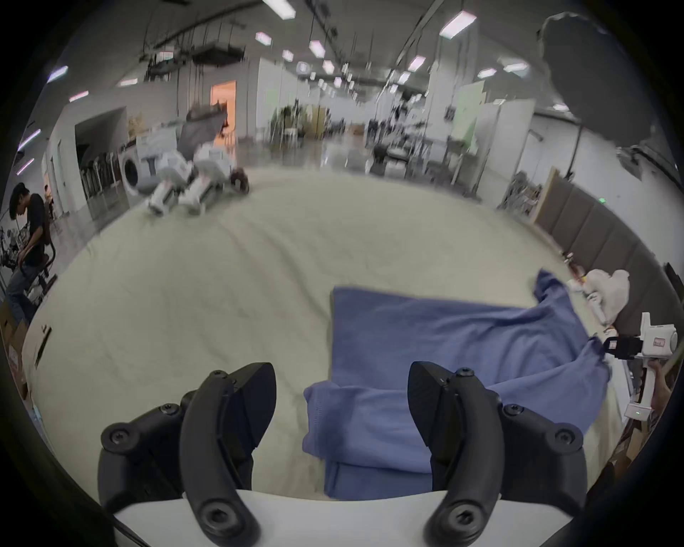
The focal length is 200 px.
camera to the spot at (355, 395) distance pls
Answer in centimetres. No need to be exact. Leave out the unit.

18

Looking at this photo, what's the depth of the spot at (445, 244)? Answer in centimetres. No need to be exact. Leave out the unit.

44

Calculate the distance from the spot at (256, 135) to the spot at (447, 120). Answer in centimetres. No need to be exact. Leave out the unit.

553

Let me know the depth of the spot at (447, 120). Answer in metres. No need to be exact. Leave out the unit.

3.72

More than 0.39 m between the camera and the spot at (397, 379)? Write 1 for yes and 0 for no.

0

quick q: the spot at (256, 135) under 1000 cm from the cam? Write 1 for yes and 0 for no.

1

